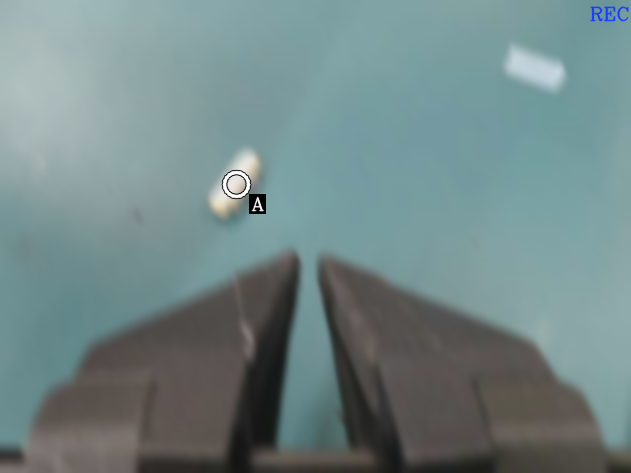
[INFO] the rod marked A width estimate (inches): 0.4
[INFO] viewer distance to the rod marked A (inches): 8.3
